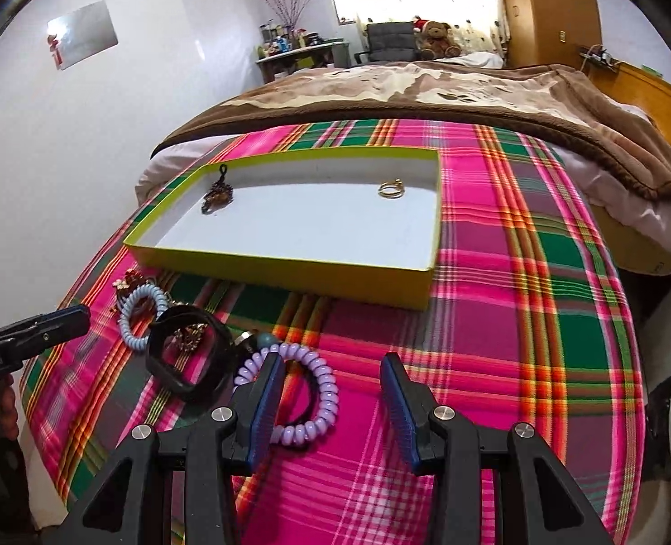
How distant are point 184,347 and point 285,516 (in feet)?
0.399

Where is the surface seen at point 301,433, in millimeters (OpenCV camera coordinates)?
(-15, 70, 106)

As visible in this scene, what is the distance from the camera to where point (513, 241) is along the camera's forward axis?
0.173 meters

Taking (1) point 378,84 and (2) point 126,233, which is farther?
(1) point 378,84

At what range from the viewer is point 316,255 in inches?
7.72

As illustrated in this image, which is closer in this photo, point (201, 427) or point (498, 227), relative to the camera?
point (201, 427)

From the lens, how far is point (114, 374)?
6.06 inches

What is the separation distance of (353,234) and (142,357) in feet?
0.603

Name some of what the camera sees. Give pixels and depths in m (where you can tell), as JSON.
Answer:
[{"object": "plaid cloth", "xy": [513, 258], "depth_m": 0.164}, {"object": "purple tie", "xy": [327, 394]}, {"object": "brown blanket", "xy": [467, 95], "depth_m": 0.740}]

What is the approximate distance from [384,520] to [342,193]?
0.242 meters

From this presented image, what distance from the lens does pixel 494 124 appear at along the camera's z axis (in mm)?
404

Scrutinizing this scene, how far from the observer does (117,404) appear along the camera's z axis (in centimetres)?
13.6

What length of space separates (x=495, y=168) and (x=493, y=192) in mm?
53

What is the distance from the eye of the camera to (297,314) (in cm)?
16.6

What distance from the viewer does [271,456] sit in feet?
0.358

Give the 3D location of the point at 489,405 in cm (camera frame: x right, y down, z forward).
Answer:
(7.4, 6.2, 10.8)

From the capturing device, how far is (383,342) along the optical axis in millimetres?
143

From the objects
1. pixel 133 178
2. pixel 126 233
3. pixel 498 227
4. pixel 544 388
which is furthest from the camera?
pixel 133 178
